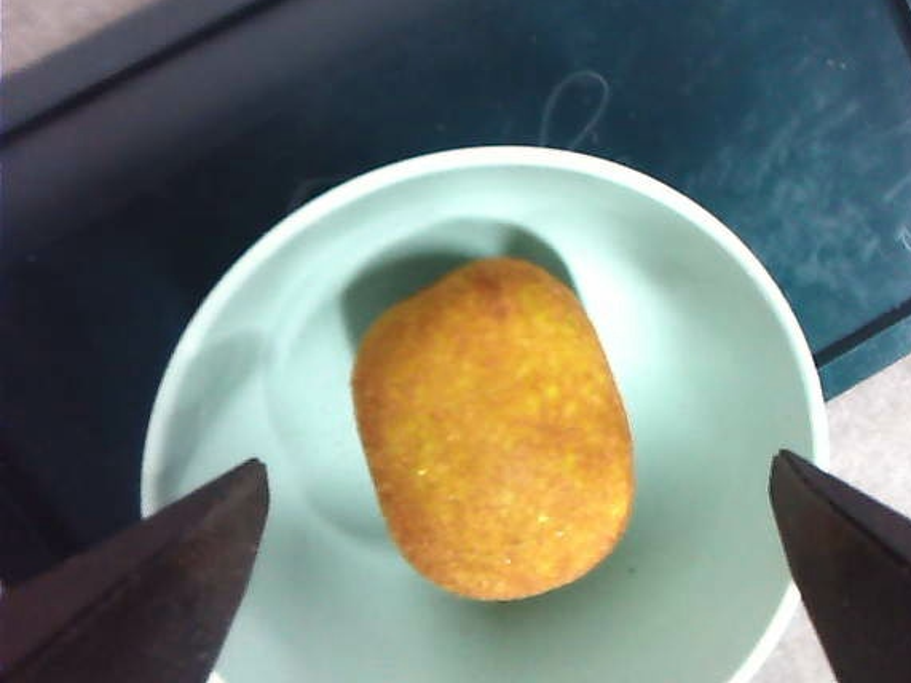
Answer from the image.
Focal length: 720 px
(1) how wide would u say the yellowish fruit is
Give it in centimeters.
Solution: 5.4
